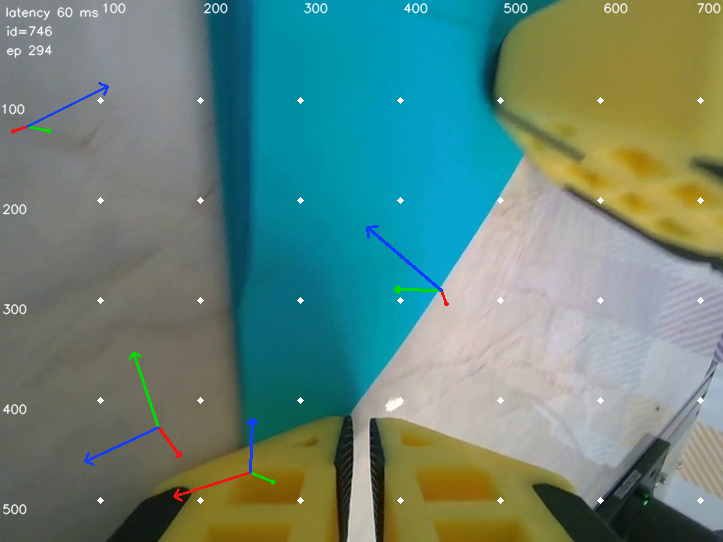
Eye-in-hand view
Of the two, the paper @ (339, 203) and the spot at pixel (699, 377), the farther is the spot at pixel (699, 377).
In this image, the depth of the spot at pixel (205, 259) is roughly 6.2 cm.
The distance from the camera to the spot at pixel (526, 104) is 8.1 cm.
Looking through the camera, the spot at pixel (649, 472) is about 36.0 cm away.
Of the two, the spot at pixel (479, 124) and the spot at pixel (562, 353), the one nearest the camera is the spot at pixel (479, 124).
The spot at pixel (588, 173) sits 9.3 cm from the camera.
